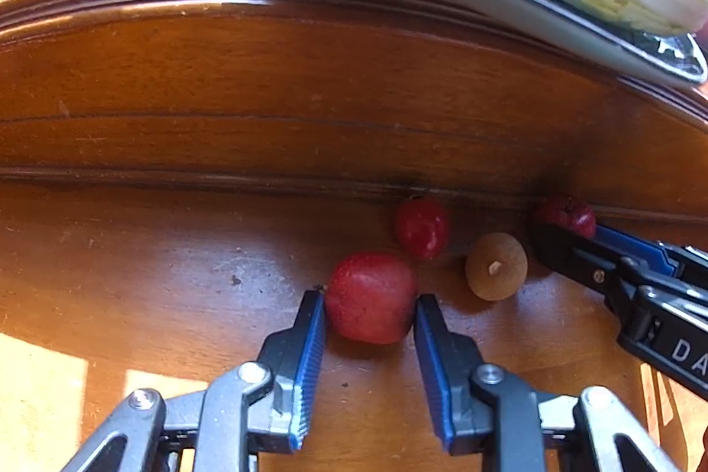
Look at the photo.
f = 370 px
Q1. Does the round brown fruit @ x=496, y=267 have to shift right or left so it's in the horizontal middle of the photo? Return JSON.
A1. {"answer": "left"}

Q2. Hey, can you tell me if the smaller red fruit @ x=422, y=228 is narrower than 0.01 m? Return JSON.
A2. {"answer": false}

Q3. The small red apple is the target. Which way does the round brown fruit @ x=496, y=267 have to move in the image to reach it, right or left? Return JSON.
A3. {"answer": "left"}

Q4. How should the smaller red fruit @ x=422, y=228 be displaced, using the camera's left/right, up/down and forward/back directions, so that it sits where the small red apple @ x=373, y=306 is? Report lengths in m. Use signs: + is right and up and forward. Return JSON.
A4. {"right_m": -0.020, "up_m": -0.022, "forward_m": -0.035}

